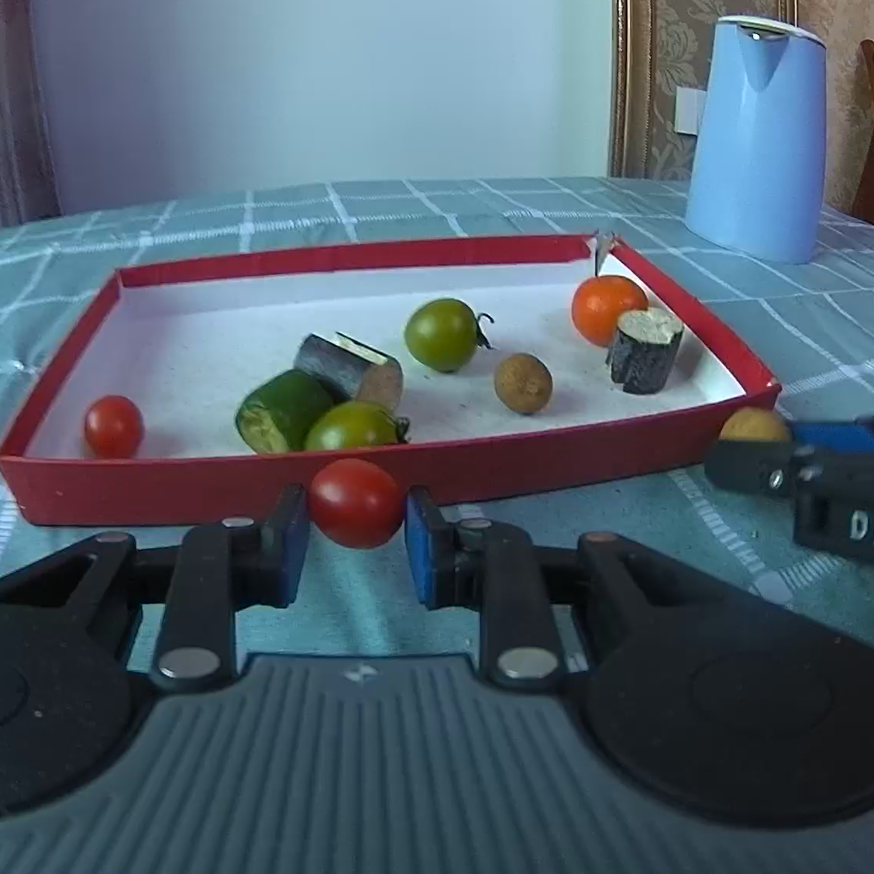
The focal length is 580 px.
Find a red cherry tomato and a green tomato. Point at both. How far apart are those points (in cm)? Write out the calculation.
Red cherry tomato: pixel (354, 502), depth ≈ 13.2 cm
Green tomato: pixel (440, 334), depth ≈ 26.6 cm
Difference across the image ≈ 5.9 cm
Depth difference = 26.6 − 13.2 = 13.4 cm
Distance = √(difference across the image² + depth difference²) = √(5.9² + 13.4²) = 14.6 cm
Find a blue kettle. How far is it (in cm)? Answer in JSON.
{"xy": [755, 139], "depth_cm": 41.2}
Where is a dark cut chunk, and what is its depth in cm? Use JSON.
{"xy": [644, 350], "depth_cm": 24.4}
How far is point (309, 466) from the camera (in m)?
0.180
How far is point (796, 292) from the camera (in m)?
0.372
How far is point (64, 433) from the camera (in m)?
0.229
